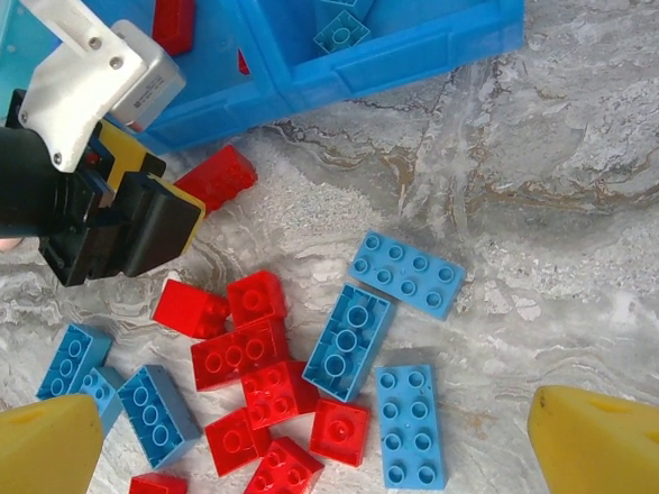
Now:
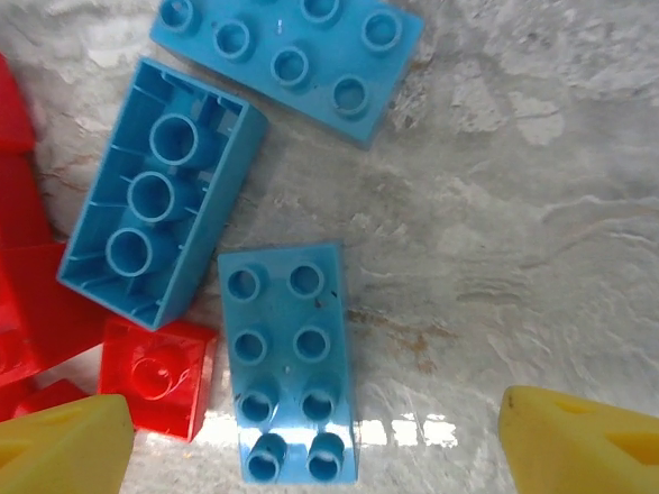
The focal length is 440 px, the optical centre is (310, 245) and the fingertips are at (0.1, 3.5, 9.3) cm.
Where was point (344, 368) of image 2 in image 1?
[435, 425]
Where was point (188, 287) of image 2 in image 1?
[359, 384]
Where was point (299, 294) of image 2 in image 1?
[412, 386]
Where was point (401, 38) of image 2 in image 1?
[453, 277]
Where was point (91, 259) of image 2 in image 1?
[317, 368]
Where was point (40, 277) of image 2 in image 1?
[295, 375]
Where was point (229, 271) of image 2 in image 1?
[380, 374]
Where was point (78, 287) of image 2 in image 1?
[311, 381]
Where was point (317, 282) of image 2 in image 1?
[421, 381]
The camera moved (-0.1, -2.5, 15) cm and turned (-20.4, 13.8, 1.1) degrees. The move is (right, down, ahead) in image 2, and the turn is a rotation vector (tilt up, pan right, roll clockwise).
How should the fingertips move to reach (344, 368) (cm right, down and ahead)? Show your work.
Same point in image 1: (435, 425)
Lens distortion: small
Corrected for the turn = (435, 425) rotated by (20.4, -13.8, -1.1) degrees = (322, 254)
Shift in y = 254 - 368 = -114 px
Pixels from centre = 254 - 245 = 9 px
Depth = (focal length * move down - pixels from centre * move ahead) / shift = (440 * (-2.5) - 9 * 15) / (-114) = (-1100 - 135) / (-114) = -1235 / (-114) = 10.8 cm
Right of the camera = (x - centre x) * depth / focal length = (344 - 310) * 10.8 / 440 = 0.8 cm
Down from the camera = (y - centre y) * depth / focal length = (368 - 245) * 10.8 / 440 = 3.0 cm
From the fingertips = (right, down, depth) - fingertips = (0.8, 3.0, 10.8) - (0.1, 3.5, 9.3) = (0.7, -0.5, 1.5) cm
Between the fingers? no
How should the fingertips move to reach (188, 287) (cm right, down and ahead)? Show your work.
Same point in image 1: (359, 384)
Lens distortion: small
Corrected for the turn = (359, 384) rotated by (20.4, -13.8, -1.1) degrees = (253, 222)
Shift in x = 253 - 188 = 65 px
Pixels from centre = 253 - 310 = -57 px
Depth = (focal length * move right - pixels from centre * move ahead) / shift = (440 * (-0.1) - (-57) * 15) / 65 = (-44 - (-855)) / 65 = 811 / 65 = 12.5 cm
Right of the camera = (x - centre x) * depth / focal length = (188 - 310) * 12.5 / 440 = -3.5 cm
Down from the camera = (y - centre y) * depth / focal length = (287 - 245) * 12.5 / 440 = 1.2 cm
From the fingertips = (right, down, depth) - fingertips = (-3.5, 1.2, 12.5) - (0.1, 3.5, 9.3) = (-3.6, -2.3, 3.2) cm
Between the fingers? no
